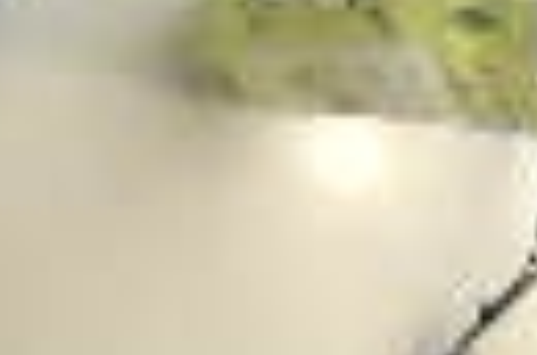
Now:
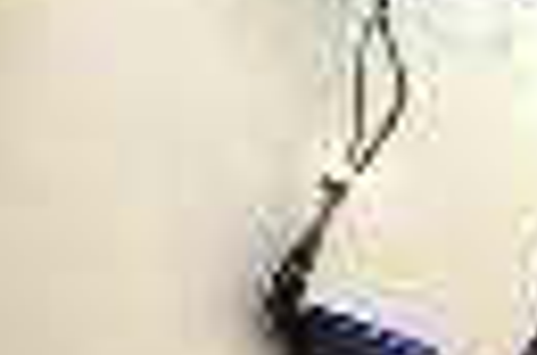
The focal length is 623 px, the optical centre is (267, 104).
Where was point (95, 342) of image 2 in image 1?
out of view
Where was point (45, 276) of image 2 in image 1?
out of view
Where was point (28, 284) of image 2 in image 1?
out of view
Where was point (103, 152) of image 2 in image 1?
[341, 271]
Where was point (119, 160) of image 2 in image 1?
[351, 278]
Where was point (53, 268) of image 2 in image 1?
out of view
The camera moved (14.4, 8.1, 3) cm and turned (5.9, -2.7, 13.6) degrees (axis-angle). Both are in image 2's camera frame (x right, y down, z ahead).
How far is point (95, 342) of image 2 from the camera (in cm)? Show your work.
Match in image 1: out of view, so can't triangulate
Depth by eye ≈ 24.4 cm
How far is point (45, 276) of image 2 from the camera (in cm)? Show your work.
Match in image 1: out of view, so can't triangulate
Depth by eye ≈ 24.0 cm
